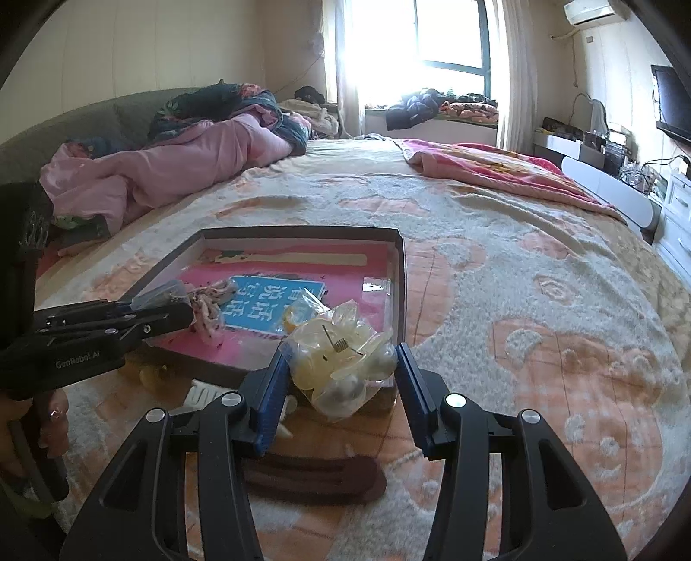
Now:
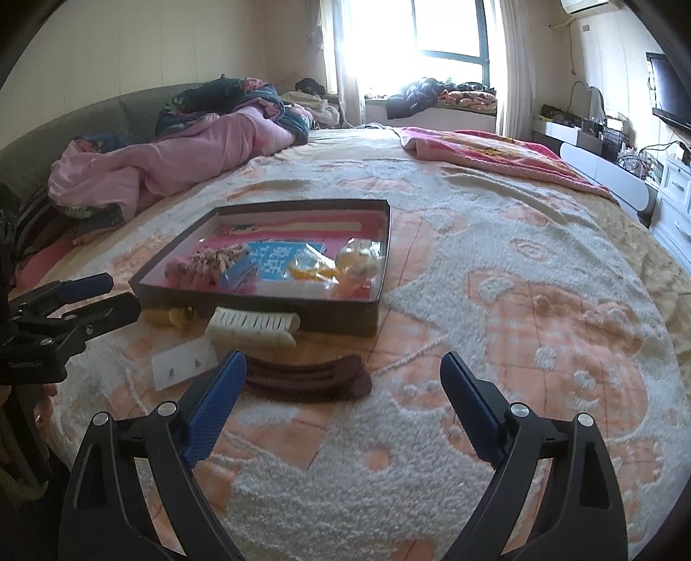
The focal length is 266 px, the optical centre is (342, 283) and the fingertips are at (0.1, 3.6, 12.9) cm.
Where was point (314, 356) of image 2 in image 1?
[317, 444]
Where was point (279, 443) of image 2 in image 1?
[278, 551]
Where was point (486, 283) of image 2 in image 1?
[513, 338]
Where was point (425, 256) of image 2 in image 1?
[443, 300]
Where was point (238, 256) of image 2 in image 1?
[222, 297]
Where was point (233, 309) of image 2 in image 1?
[214, 384]
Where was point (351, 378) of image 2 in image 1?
[364, 489]
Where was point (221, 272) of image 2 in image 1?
[203, 318]
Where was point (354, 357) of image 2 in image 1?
[367, 460]
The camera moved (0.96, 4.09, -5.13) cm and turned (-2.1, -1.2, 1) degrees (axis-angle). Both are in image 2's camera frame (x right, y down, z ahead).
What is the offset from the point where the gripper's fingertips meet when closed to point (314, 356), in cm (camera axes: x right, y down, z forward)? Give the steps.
In image 1: (317, 444)
Lens distortion: too large to triangulate
Depth ≈ 20.5 cm
Right of the camera ≈ -2.2 cm
Down from the camera ≈ 5.8 cm
Offset = (right, down, depth) − fingertips = (-2.2, 5.8, 20.5) − (0.1, 3.6, 12.9) = (-2.3, 2.2, 7.6) cm
Would closing now pinch that exact spot? no
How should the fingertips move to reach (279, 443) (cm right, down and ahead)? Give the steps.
In image 1: (278, 551)
Lens distortion: too large to triangulate
Depth ≈ 14.1 cm
Right of the camera ≈ -4.0 cm
Down from the camera ≈ 10.0 cm
Offset = (right, down, depth) − fingertips = (-4.0, 10.0, 14.1) − (0.1, 3.6, 12.9) = (-4.1, 6.4, 1.2) cm
Would closing now pinch that exact spot? no
